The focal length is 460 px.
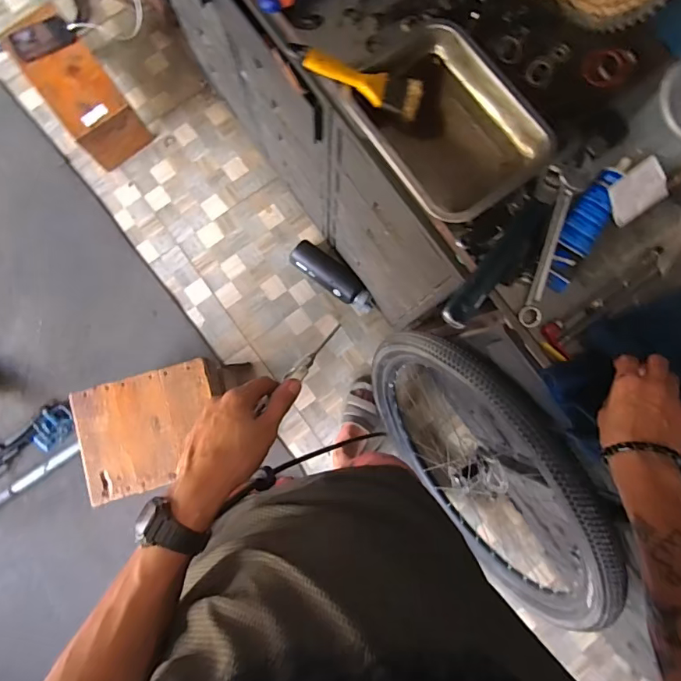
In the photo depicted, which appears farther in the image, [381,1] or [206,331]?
[206,331]

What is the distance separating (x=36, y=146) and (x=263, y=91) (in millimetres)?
962

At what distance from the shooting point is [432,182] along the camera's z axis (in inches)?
24.50

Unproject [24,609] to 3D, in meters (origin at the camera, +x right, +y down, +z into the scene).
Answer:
(-0.935, 0.793, 1.386)

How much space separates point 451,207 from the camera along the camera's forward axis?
620 millimetres

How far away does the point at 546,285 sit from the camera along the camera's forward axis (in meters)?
0.619

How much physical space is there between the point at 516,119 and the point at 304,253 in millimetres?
915

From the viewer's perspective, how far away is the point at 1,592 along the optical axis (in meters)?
1.384

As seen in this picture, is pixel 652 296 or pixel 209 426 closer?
pixel 209 426

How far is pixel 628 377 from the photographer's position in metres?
0.527

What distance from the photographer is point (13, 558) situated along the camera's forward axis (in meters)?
1.398

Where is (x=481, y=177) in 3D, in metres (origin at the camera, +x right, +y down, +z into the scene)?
(0.190, -0.221, 0.623)

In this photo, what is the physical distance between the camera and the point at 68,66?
4.223 feet

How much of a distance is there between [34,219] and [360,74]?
1.403 metres

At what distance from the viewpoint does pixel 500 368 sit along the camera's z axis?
33.29 inches

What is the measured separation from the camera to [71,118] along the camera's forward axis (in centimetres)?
132.0

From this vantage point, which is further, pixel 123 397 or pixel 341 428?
pixel 341 428

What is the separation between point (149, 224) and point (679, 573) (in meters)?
1.554

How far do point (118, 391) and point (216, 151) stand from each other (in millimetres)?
900

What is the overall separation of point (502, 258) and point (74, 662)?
1.958ft

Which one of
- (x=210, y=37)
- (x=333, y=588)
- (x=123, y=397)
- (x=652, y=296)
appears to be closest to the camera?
(x=333, y=588)

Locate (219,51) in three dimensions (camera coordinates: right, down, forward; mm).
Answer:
(-324, -775, 1217)

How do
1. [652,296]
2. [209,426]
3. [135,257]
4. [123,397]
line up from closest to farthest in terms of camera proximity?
[209,426]
[652,296]
[123,397]
[135,257]
